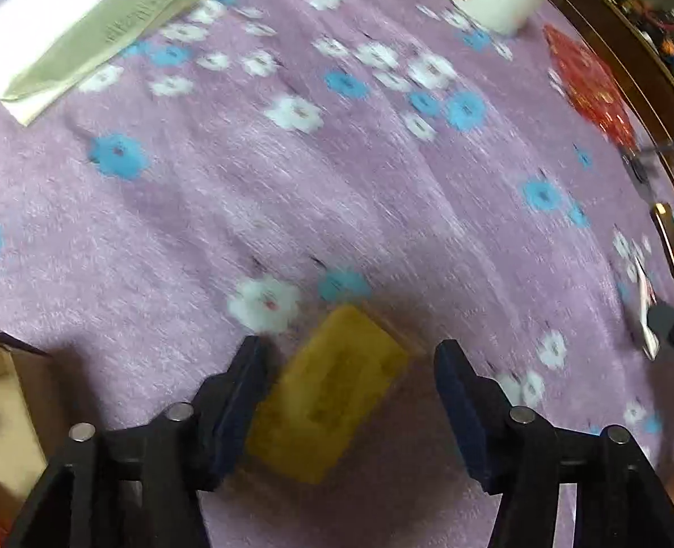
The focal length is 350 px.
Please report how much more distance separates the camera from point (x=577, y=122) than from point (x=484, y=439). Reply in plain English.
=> Approximately 18.6 cm.
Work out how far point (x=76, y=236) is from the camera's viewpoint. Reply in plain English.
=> The camera is 11.3 cm from point (x=76, y=236).
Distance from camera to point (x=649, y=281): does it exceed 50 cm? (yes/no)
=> No
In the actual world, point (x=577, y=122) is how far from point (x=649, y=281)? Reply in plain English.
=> Roughly 16.8 cm.
